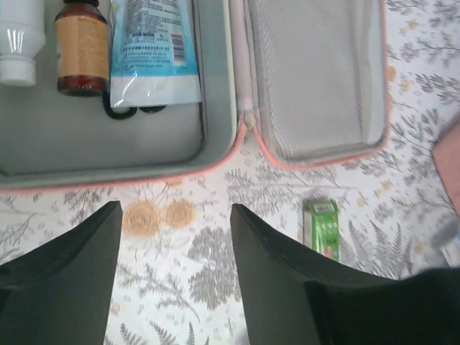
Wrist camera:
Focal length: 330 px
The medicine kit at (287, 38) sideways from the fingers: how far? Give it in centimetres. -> Around 9.6 cm to the right.
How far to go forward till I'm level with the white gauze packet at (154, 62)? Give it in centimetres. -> Looks like 18.4 cm.
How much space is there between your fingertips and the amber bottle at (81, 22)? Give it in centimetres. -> I estimate 19.8 cm.
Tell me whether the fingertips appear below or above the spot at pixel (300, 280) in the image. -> In the image, the fingertips are above the spot at pixel (300, 280).
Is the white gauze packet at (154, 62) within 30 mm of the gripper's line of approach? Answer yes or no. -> no
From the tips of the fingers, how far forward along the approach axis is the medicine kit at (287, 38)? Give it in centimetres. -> 19.0 cm or so.
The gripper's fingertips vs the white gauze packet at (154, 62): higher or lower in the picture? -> In the picture, the gripper's fingertips appear lower than the white gauze packet at (154, 62).
